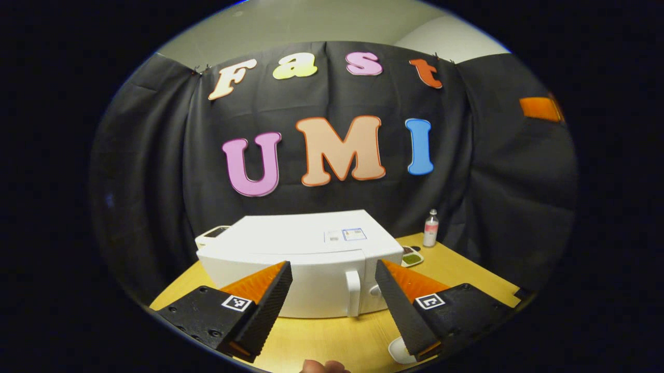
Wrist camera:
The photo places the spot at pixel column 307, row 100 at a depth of 62.4 centimeters.
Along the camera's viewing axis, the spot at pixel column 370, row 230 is 33.5 centimeters out.
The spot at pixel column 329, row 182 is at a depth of 65.9 centimeters.
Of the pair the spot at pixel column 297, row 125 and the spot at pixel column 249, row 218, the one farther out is the spot at pixel column 297, row 125.
